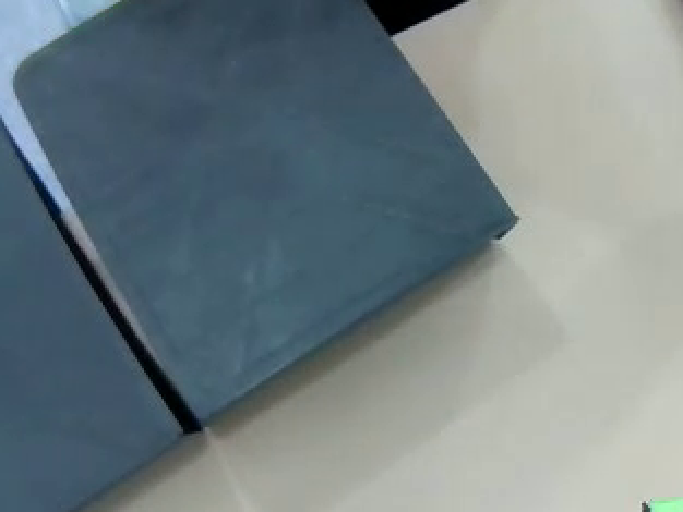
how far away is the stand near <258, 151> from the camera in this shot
The camera is 18.0 in from the stand near <258, 151>.

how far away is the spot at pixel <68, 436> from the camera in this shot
The camera is 16.2 in from the spot at pixel <68, 436>.

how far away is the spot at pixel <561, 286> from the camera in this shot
The camera is 19.4 in from the spot at pixel <561, 286>.

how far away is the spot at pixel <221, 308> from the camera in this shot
The camera is 17.1 in from the spot at pixel <221, 308>.

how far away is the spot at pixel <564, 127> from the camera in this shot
The camera is 21.4 in from the spot at pixel <564, 127>.

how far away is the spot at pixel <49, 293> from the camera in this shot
The camera is 17.0 in from the spot at pixel <49, 293>.

